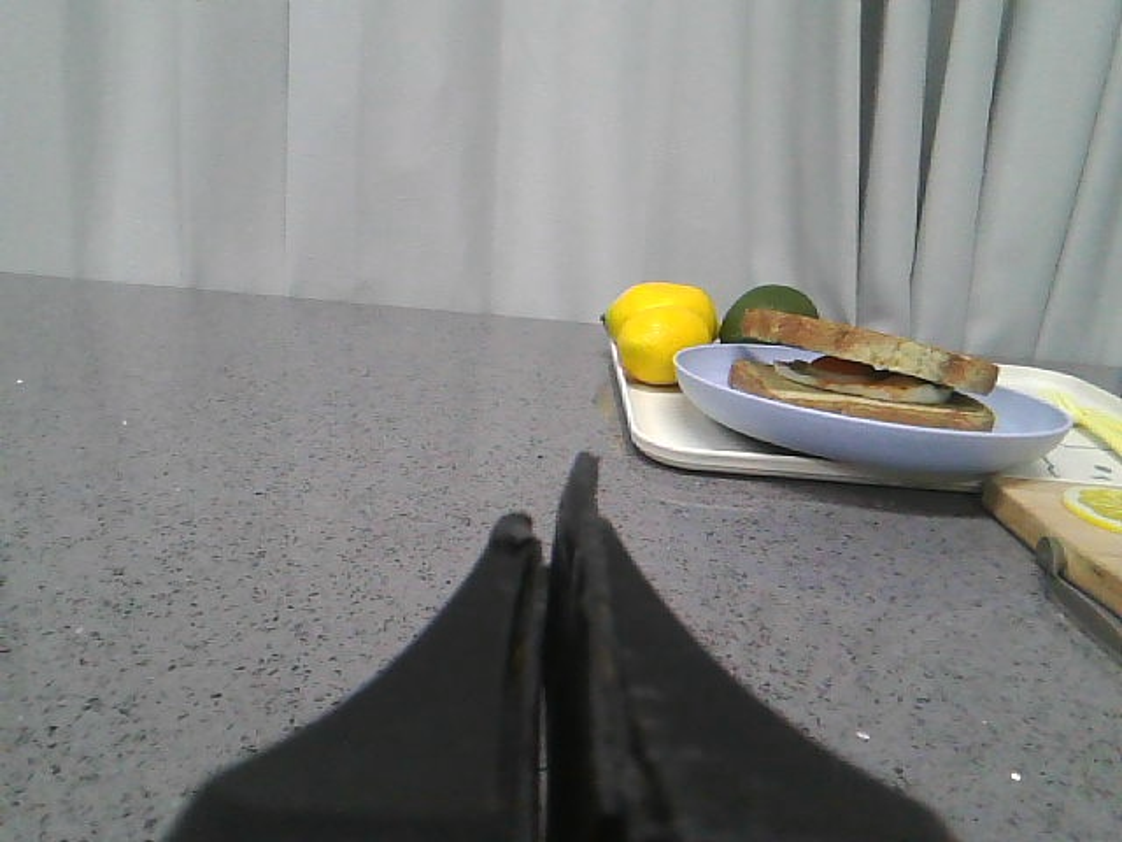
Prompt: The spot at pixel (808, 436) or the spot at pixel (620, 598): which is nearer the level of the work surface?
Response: the spot at pixel (808, 436)

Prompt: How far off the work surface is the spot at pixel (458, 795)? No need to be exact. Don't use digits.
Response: five inches

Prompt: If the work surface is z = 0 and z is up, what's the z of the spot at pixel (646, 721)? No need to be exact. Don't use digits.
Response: five inches

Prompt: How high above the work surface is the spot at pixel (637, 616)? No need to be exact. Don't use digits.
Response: five inches

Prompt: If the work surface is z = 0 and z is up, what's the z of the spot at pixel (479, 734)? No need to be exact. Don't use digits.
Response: five inches

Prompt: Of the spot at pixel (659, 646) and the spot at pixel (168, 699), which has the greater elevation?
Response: the spot at pixel (659, 646)

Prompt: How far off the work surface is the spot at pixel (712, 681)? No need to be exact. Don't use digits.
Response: five inches

